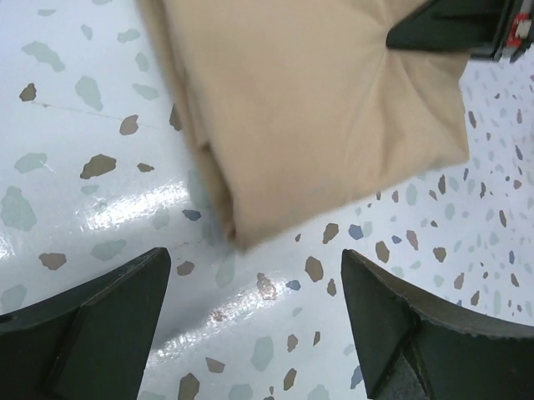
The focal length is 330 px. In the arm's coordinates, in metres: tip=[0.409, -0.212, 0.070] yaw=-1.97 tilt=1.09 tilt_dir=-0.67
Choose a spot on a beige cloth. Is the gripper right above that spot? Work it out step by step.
Beige cloth: pixel (304, 117)
Spot straight below the gripper: (214, 258)
Offset right in the image: about 0.057 m
Offset up in the image: about 0.099 m
Image right, in the arm's axes = (cos(yaw), sin(yaw)) = (cos(-1.97), sin(-1.97)) = (-0.389, -0.921)
Image up, in the arm's axes = (-sin(yaw), cos(yaw)) = (0.921, -0.389)
Move = offset right * image right + offset up * image up = 0.057 * (-0.389, -0.921) + 0.099 * (0.921, -0.389) = (0.069, -0.091) m
New position = tip + move = (0.409, -0.212) + (0.069, -0.091) = (0.478, -0.303) m
Length of the move = sqrt(0.069^2 + (-0.091)^2) = 0.114 m
Lined up (within 0.02 m)? 0.114 >= 0.02, so no
